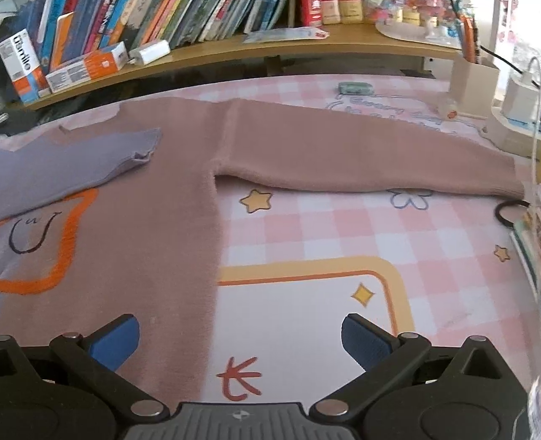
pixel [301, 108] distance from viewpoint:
0.33 m
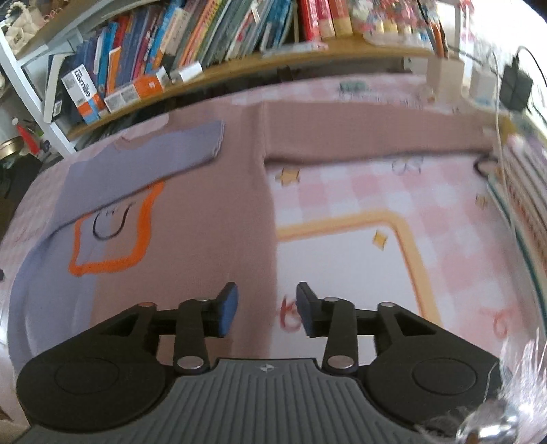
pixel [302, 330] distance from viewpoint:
0.16 m
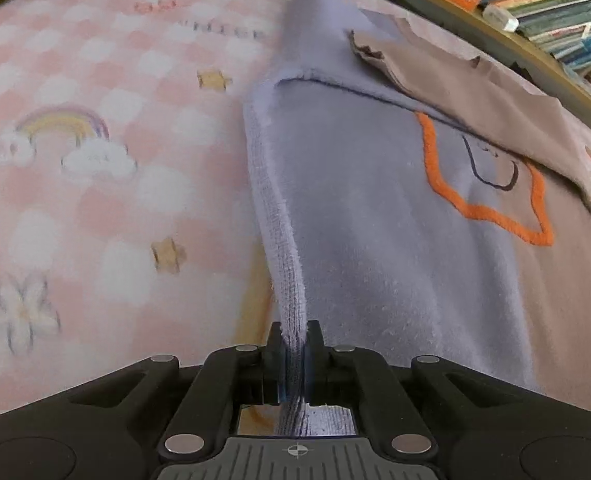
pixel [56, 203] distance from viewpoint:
0.17 m
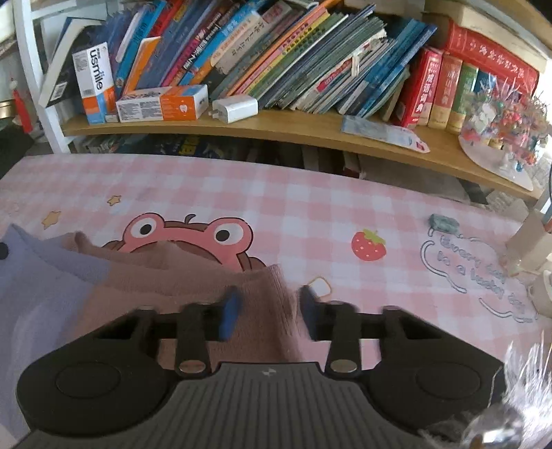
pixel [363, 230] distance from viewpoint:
0.26 m
